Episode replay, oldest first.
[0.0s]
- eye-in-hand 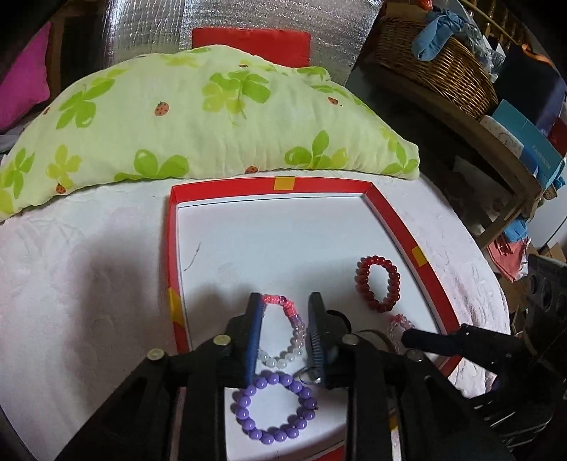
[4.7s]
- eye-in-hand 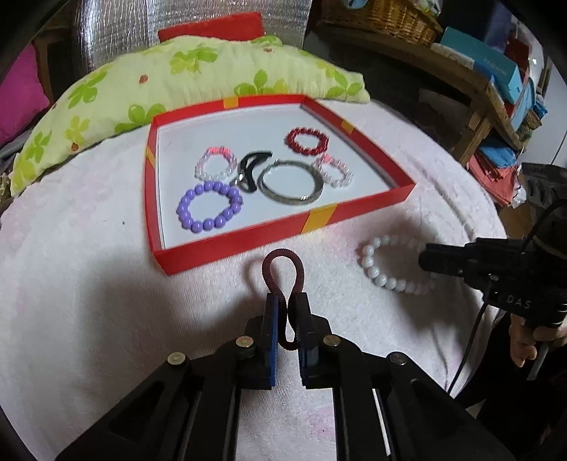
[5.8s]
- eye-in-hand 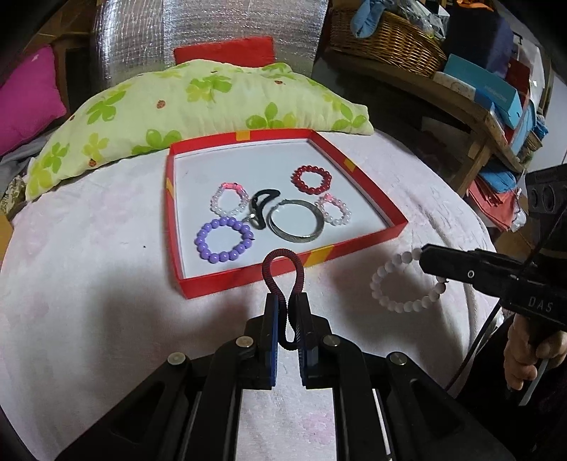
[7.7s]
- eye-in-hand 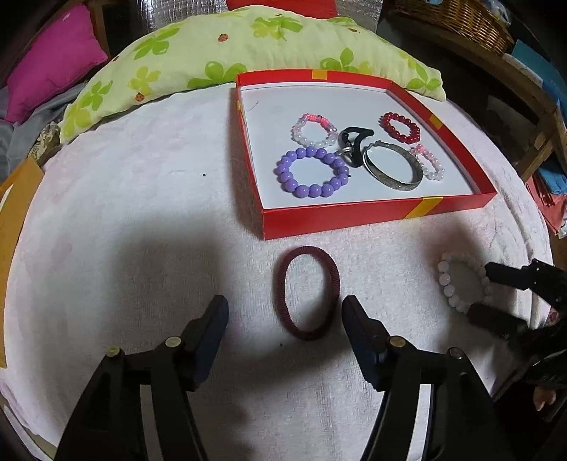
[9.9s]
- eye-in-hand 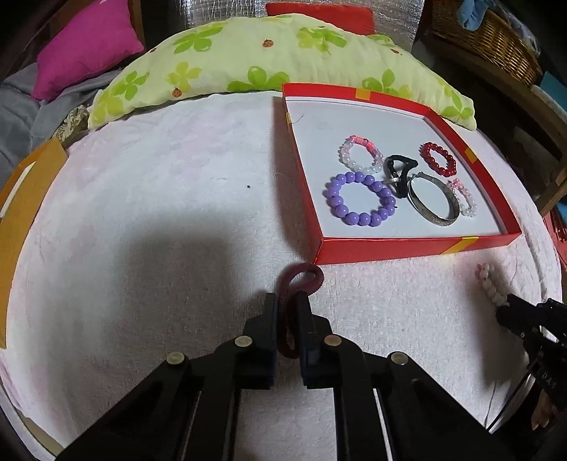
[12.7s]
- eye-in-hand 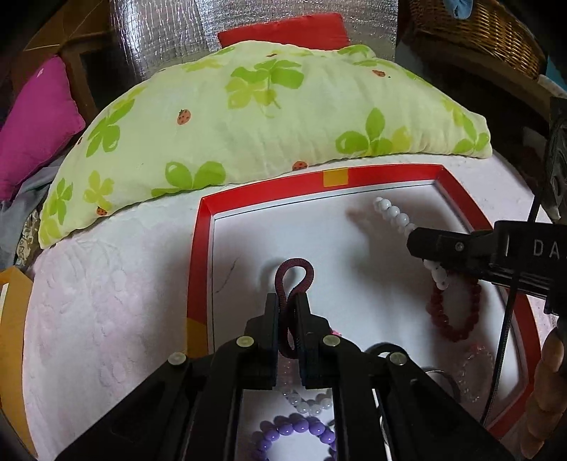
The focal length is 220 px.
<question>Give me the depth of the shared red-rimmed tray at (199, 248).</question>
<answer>From the lens, the shared red-rimmed tray at (199, 248) is about 16.2 centimetres away.</answer>
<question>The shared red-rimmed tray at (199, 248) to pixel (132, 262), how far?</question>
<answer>The actual distance between the shared red-rimmed tray at (199, 248) and pixel (132, 262) is close to 9.7 centimetres.</answer>
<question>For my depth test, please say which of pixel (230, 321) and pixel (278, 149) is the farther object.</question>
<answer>Out of pixel (230, 321) and pixel (278, 149), the one further from the camera is pixel (278, 149).</answer>
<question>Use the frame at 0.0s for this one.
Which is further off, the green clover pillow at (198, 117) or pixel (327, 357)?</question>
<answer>Between pixel (327, 357) and the green clover pillow at (198, 117), the one that lies farther from the camera is the green clover pillow at (198, 117).</answer>
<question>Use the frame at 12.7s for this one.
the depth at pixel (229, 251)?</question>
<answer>In camera coordinates, pixel (229, 251) has a depth of 17.8 centimetres.</answer>
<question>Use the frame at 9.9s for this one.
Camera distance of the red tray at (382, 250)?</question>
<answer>As far as I can tell, the red tray at (382, 250) is 12.9 centimetres from the camera.</answer>
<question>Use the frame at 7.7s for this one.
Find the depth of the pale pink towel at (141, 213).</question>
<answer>The depth of the pale pink towel at (141, 213) is 15.2 centimetres.</answer>
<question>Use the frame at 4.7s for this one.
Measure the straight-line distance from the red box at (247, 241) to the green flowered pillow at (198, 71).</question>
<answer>From the red box at (247, 241) to the green flowered pillow at (198, 71) it is 35.7 centimetres.</answer>
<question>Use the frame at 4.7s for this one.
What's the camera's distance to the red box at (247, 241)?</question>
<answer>The z-distance from the camera to the red box at (247, 241) is 15.5 centimetres.</answer>
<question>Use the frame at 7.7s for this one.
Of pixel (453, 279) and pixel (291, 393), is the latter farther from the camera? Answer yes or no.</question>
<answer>No.</answer>
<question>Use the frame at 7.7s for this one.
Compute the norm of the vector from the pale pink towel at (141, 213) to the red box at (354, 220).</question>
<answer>distance from the pale pink towel at (141, 213) to the red box at (354, 220) is roughly 16.7 centimetres</answer>
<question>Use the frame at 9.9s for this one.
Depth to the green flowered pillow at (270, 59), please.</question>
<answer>The green flowered pillow at (270, 59) has a depth from the camera of 25.7 centimetres.</answer>
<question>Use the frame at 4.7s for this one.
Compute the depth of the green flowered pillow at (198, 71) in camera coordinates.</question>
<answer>In camera coordinates, the green flowered pillow at (198, 71) has a depth of 27.9 centimetres.</answer>
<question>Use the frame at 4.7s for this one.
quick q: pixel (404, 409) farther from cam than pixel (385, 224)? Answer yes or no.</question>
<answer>No.</answer>
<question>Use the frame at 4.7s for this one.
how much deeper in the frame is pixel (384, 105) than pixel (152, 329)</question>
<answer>From the camera, pixel (384, 105) is more distant than pixel (152, 329) by 40.3 centimetres.</answer>
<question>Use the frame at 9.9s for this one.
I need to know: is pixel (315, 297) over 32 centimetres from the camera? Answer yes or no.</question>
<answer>No.</answer>
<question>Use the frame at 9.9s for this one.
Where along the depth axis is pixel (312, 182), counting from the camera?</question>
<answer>The range from the camera to pixel (312, 182) is 17.5 centimetres.</answer>
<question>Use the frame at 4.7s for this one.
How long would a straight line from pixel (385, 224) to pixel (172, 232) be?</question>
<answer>The distance separating pixel (385, 224) and pixel (172, 232) is roughly 19.9 centimetres.</answer>
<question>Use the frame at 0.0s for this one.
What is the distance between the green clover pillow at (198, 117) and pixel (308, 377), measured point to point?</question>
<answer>Between the green clover pillow at (198, 117) and pixel (308, 377), the distance is 28.9 centimetres.</answer>
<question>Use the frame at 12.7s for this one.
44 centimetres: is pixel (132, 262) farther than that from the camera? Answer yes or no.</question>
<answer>No.</answer>
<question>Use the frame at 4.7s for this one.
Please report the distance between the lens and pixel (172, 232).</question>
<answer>From where the picture was taken, pixel (172, 232) is about 16.3 centimetres away.</answer>
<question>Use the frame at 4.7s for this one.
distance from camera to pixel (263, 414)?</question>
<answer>From where the picture was taken, pixel (263, 414) is about 10.6 centimetres away.</answer>
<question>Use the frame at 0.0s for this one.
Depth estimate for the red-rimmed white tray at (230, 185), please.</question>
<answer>Measured from the camera, the red-rimmed white tray at (230, 185) is 22.0 centimetres away.</answer>
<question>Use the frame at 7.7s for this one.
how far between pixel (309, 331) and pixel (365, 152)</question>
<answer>The 3D distance between pixel (309, 331) and pixel (365, 152) comes to 16.3 centimetres.</answer>
